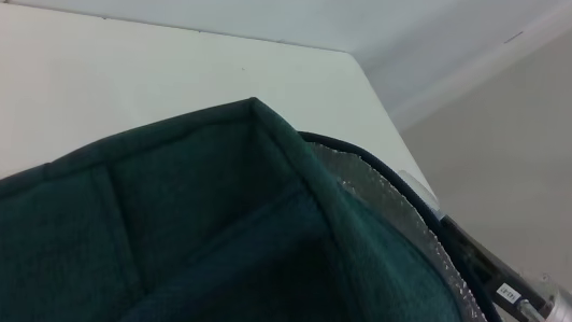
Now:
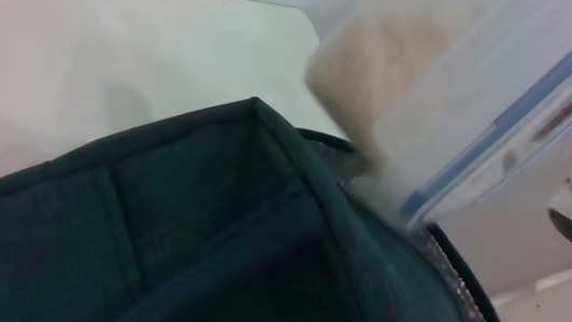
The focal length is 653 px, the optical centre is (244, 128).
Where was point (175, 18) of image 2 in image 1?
[233, 63]
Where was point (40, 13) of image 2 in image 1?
[115, 60]
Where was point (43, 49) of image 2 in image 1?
[118, 91]
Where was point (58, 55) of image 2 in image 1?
[131, 97]
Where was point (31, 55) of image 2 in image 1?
[108, 97]
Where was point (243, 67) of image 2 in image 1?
[296, 108]
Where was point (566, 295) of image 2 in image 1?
out of view
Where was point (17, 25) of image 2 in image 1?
[96, 71]
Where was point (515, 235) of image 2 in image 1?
out of view
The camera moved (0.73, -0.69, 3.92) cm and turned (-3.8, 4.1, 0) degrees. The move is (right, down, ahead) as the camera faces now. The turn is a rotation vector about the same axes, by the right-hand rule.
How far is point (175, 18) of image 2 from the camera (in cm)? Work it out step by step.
In image 1: (233, 63)
Lens distortion: small
With the camera's turn undone = (233, 63) rotated by (3.8, -4.1, 0) degrees = (186, 19)
Disparity in x = 186 - 175 = 11 px
Pixels from centre = 186 - 244 = -58 px
Depth = (focal length * move right - pixels from centre * move ahead) / disparity = (653 * 0.73 - (-58) * 3.92) / 11 = (476.69 - (-227.36)) / 11 = 704.05 / 11 = 64.0 cm
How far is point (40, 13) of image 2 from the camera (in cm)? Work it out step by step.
In image 1: (115, 60)
Lens distortion: small
With the camera's turn undone = (115, 60) rotated by (3.8, -4.1, 0) degrees = (64, 14)
Disparity in x = 64 - 40 = 24 px
Pixels from centre = 64 - 244 = -180 px
Depth = (focal length * move right - pixels from centre * move ahead) / disparity = (653 * 0.73 - (-180) * 3.92) / 24 = (476.69 - (-705.6)) / 24 = 1182.29 / 24 = 49.3 cm
